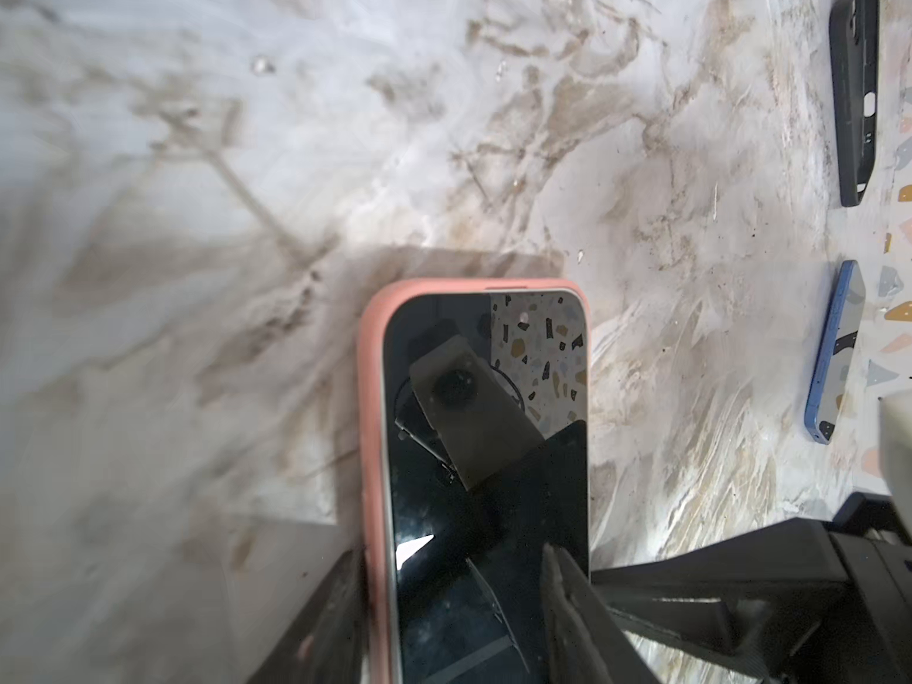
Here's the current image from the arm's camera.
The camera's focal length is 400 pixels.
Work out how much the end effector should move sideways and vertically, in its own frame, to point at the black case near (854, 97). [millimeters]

308 millimeters to the right and 113 millimeters up.

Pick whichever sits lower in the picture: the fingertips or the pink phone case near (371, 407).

The fingertips.

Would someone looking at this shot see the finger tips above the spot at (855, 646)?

Yes.

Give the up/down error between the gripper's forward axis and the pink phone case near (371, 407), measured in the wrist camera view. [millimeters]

37 millimeters up.

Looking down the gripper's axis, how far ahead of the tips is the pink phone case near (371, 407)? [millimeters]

Approx. 12 millimeters.

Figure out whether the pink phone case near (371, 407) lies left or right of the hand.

Left.

